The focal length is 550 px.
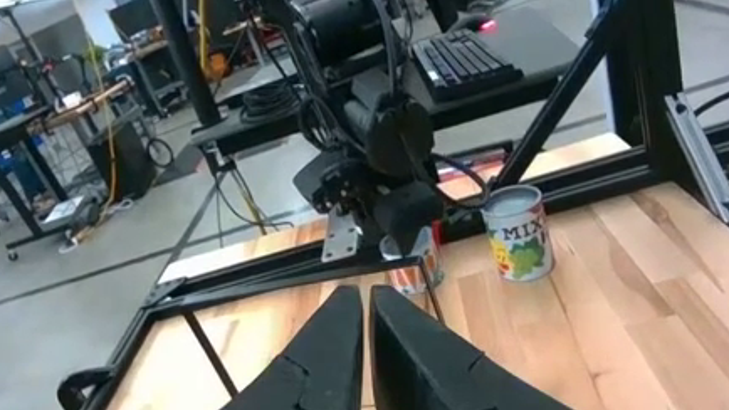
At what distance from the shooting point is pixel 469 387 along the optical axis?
6.6 centimetres

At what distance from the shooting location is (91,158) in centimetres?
450.0

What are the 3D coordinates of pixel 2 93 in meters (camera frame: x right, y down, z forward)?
(-2.755, -0.853, 3.900)

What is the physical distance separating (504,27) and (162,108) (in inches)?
187.44

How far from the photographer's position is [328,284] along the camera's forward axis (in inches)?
29.12

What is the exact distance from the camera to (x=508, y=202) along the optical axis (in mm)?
614

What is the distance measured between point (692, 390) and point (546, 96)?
687mm

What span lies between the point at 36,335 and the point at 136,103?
2876 mm

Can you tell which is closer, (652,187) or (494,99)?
(652,187)

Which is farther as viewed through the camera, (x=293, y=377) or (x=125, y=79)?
(x=125, y=79)

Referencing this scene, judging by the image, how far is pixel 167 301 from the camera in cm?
81.2

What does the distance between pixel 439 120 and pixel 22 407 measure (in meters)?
2.375

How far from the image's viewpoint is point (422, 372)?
0.070m

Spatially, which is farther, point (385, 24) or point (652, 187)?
point (652, 187)

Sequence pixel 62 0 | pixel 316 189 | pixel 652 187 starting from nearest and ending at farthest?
pixel 316 189
pixel 652 187
pixel 62 0

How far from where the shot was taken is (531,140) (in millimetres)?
688

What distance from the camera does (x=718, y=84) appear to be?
2.938m

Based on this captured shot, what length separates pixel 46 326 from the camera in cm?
294.7

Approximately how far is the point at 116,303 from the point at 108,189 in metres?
1.915

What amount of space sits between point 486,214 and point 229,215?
3070mm

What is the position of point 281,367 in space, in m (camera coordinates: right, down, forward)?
(-0.011, 0.021, 0.070)

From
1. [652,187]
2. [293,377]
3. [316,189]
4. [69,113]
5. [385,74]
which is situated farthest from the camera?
[69,113]

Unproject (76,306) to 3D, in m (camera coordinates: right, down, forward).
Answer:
(-1.705, 0.602, 3.063)
